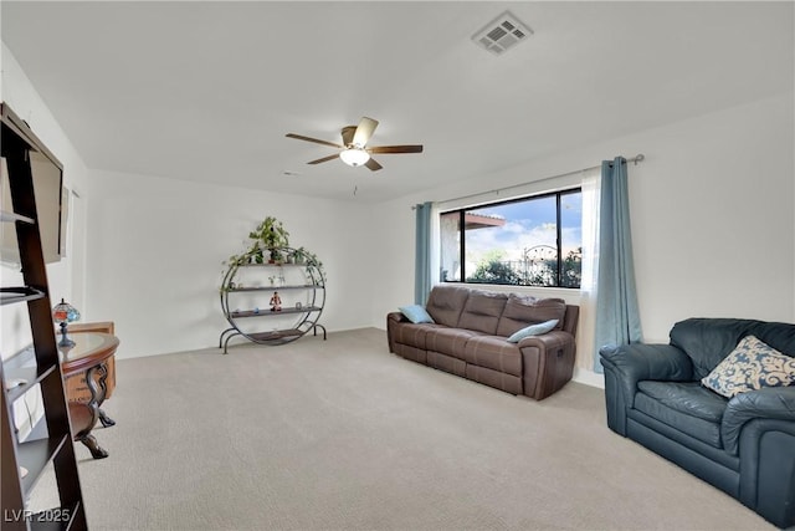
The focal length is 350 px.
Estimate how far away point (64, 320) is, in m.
2.47
